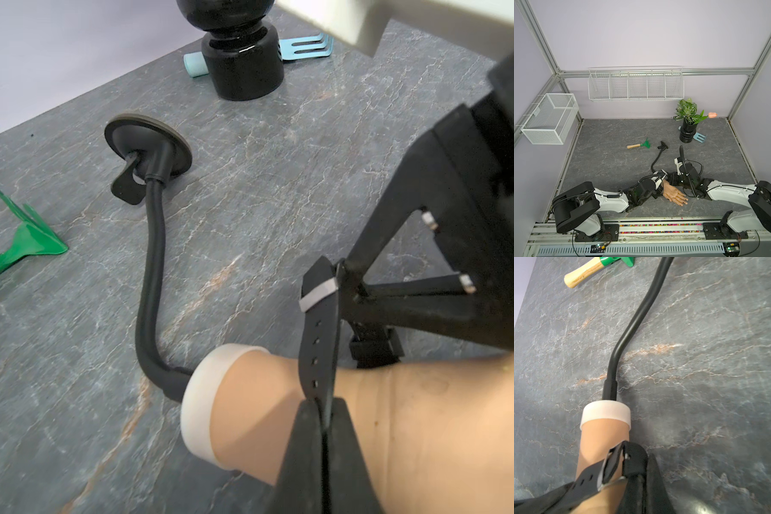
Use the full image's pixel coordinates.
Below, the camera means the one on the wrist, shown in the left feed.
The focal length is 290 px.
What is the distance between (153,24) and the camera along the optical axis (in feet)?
1.625

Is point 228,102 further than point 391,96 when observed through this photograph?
Yes

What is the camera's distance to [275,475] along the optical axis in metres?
0.104

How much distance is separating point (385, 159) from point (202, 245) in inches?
6.86

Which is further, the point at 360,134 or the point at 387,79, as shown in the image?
the point at 387,79

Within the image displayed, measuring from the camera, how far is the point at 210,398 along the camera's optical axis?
119mm

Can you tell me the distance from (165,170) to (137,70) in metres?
0.308

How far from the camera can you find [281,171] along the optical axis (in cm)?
27.1

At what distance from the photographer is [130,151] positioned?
28.4cm

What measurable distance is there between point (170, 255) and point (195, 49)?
0.394 metres

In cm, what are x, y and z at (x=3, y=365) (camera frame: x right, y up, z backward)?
(-16.4, -6.8, -23.1)

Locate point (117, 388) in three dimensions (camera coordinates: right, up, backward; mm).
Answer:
(-81, -75, -196)

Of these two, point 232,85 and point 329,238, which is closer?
point 329,238

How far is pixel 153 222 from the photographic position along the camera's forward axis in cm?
25.4

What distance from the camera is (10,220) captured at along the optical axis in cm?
32.8

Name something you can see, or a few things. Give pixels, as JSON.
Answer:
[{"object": "small black rubber-strapped wristwatch", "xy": [317, 348]}]

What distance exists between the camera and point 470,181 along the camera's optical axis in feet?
0.195

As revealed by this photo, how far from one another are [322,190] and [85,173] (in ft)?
0.844
